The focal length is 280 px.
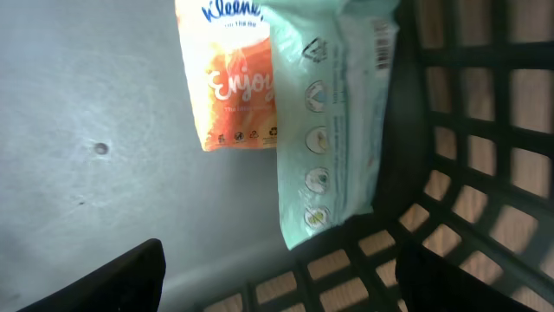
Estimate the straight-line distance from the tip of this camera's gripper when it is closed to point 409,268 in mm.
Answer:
42

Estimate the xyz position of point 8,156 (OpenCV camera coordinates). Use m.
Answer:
(-0.139, 0.000, 0.143)

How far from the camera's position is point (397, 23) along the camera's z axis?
14.7 centimetres

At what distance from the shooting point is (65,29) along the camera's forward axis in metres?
0.129

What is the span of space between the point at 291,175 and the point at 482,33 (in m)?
0.102

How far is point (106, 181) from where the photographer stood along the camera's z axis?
6.18 inches

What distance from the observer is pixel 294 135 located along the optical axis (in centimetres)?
12.7

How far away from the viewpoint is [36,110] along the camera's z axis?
0.138 metres

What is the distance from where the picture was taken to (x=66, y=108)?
140 millimetres

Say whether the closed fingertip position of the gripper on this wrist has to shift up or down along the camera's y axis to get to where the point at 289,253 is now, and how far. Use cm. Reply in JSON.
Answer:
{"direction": "down", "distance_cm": 3.1}

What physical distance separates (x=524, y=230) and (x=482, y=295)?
0.093 metres

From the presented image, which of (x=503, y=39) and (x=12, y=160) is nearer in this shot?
(x=503, y=39)

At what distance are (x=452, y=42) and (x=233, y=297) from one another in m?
0.188

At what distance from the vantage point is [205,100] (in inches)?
5.02

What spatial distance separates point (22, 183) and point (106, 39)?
0.298 feet

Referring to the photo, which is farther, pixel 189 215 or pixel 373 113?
pixel 189 215

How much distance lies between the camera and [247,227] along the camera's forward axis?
182mm

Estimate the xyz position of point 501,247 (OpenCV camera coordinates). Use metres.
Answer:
(0.104, 0.043, 0.130)

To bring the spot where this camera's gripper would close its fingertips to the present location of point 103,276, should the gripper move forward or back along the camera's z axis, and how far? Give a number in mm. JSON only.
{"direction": "back", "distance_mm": 27}

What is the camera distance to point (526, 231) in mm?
123

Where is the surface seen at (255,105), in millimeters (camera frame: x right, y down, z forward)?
(-11, -24, 131)

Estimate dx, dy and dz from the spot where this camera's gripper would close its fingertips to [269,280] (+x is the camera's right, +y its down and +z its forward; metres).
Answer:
(-0.005, 0.046, 0.086)

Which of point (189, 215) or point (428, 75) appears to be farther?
point (189, 215)

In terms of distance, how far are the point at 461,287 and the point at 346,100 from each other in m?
0.084

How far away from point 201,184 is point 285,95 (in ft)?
0.256
